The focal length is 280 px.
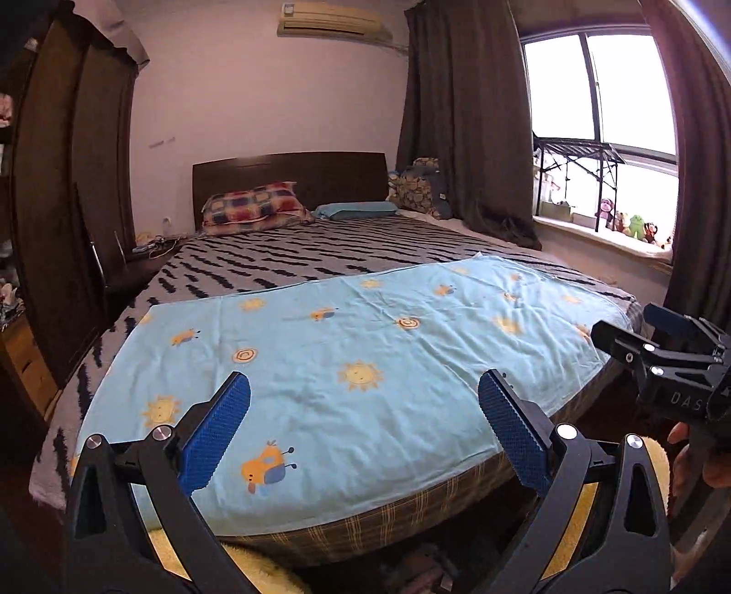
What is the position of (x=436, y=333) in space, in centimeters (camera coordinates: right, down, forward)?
(11.9, 6.5, 46.1)

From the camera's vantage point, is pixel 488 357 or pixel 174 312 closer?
pixel 488 357

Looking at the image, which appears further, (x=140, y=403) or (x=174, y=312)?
(x=174, y=312)

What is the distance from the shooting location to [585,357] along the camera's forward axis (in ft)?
1.246

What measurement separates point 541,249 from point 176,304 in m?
1.593

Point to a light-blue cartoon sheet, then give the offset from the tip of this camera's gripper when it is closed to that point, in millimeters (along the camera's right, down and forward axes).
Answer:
(365, 347), offset (0, 48, 309)

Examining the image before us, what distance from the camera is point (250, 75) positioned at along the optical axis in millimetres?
1471

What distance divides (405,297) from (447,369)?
0.261m

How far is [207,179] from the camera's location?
1.594 metres

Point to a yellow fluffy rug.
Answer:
[256,566]

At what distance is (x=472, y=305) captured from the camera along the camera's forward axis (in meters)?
0.554

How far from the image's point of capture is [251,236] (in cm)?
141.4

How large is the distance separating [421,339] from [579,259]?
3.714 ft

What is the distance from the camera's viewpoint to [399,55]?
1.762 metres

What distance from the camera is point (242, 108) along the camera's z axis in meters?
1.553

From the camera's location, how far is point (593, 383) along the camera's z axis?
37.2 centimetres

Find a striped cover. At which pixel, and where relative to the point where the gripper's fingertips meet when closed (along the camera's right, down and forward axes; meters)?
(320,256), offset (-0.157, -0.168, 0.825)

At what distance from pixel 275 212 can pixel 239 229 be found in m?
0.237

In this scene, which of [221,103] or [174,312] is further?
[221,103]

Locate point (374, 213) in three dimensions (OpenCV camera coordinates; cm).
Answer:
(6.0, -53.8, 181.2)
